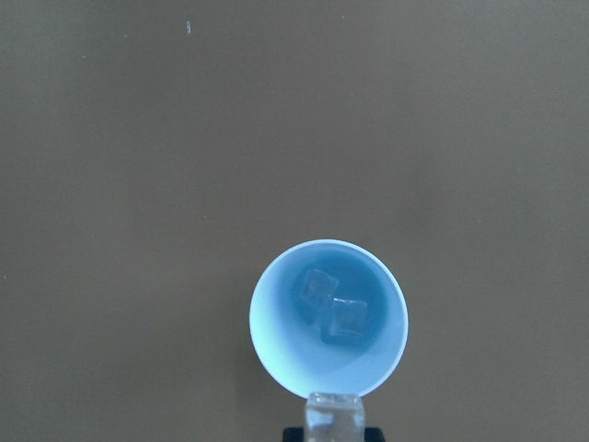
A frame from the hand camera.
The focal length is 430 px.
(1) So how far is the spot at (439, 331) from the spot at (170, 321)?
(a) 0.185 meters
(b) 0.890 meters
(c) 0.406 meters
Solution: (a)
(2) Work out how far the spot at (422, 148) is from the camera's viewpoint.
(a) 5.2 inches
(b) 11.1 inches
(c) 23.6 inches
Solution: (b)
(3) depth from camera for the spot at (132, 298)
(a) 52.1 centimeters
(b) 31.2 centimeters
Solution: (b)
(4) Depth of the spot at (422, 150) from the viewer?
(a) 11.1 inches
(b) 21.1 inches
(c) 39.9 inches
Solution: (a)
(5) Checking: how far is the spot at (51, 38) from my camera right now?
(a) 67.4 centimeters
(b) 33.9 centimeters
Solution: (b)
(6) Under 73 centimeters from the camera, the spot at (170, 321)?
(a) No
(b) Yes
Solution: (b)
